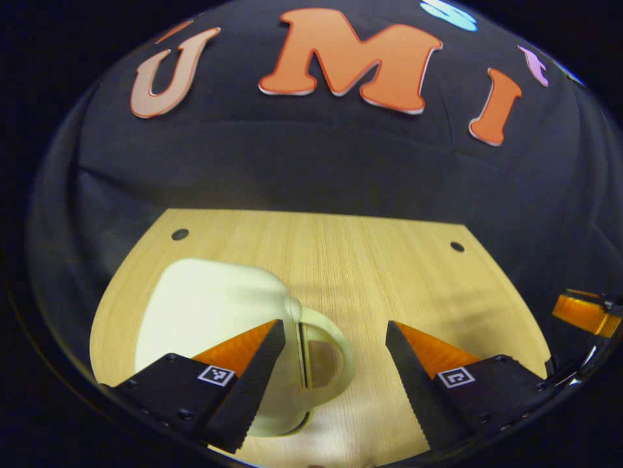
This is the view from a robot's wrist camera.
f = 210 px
* **camera range to the point at (300, 155) (millimeters):** 504
* **the point at (463, 162) camera depth (millimeters):** 504
* **the point at (217, 166) range from camera (millimeters):** 515
* **the point at (319, 129) camera range (millimeters):** 448
* **range to the point at (253, 139) (millimeters):** 459
